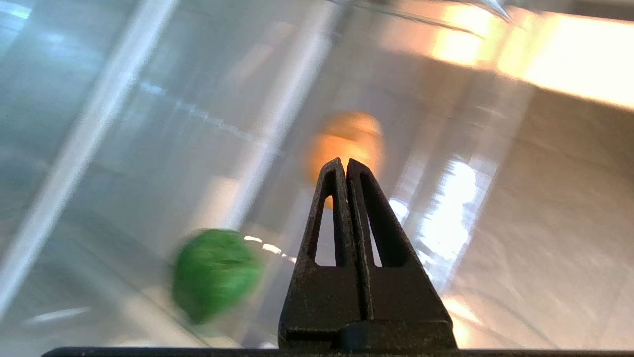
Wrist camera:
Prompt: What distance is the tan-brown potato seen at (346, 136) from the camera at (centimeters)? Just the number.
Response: 27.2

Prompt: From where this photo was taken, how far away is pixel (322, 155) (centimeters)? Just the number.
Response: 27.4

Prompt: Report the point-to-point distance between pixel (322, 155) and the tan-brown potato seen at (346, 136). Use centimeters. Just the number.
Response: 2.6

